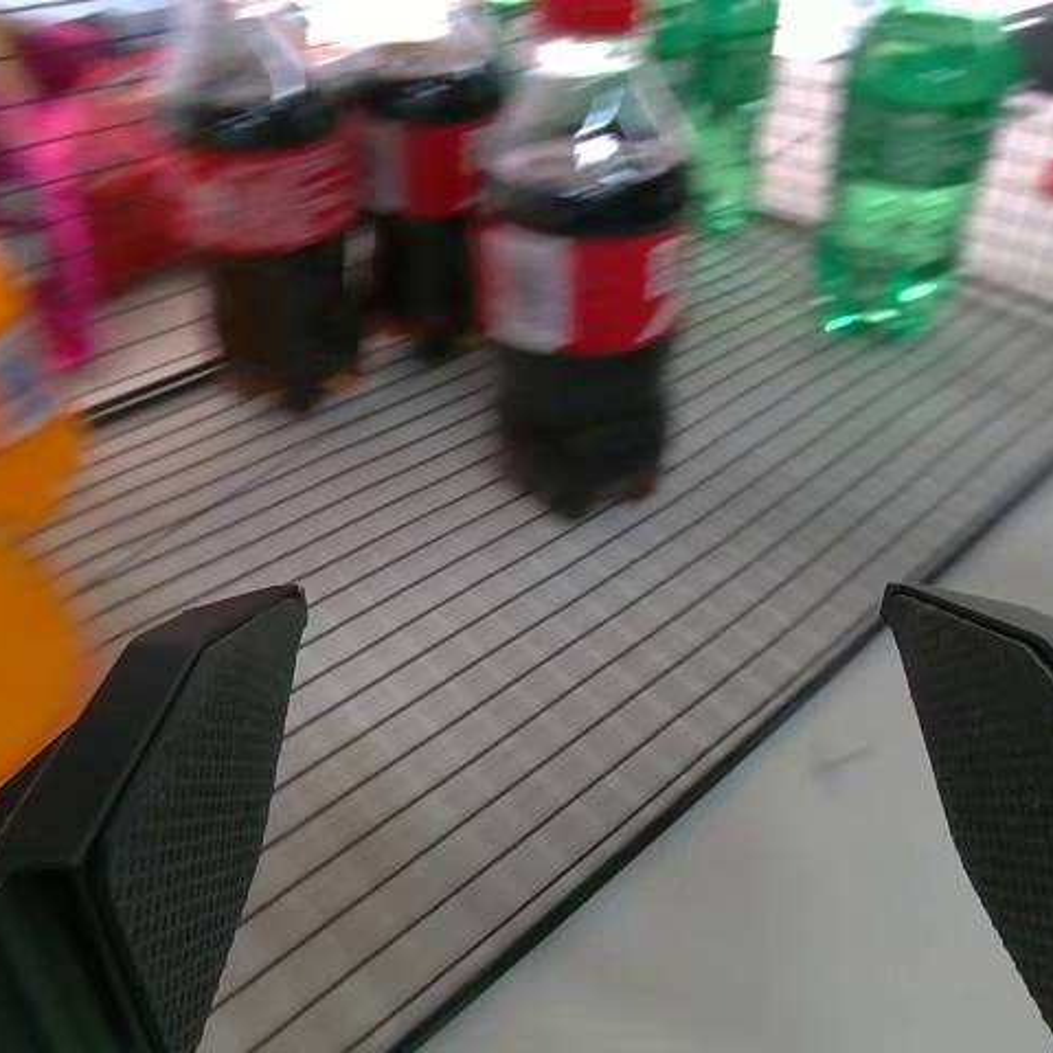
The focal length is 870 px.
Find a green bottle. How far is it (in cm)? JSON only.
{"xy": [937, 66], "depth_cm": 29.1}
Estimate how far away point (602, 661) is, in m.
0.241
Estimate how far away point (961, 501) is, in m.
0.289
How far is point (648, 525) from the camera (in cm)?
28.2
